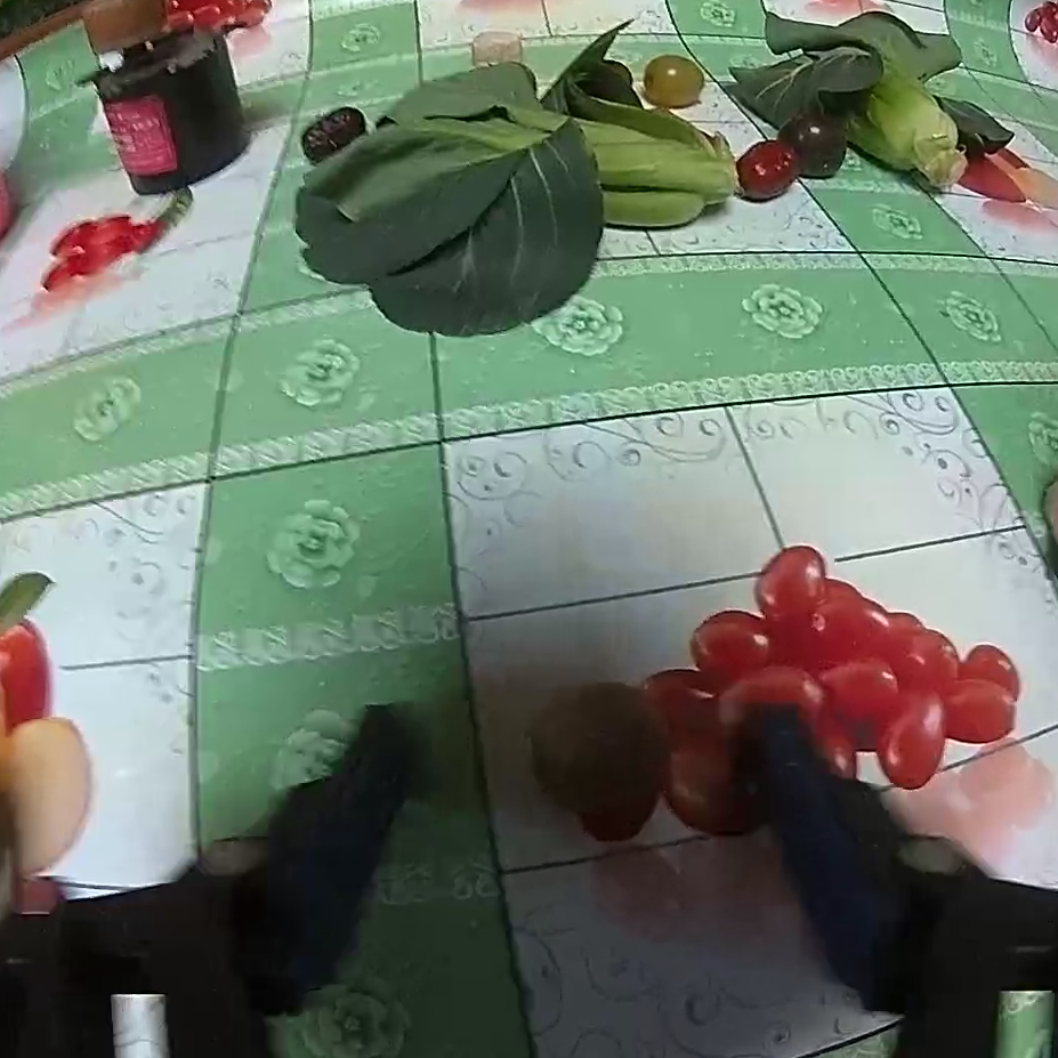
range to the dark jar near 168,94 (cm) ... 19.5
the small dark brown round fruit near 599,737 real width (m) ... 0.025
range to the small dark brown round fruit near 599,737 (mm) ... 126
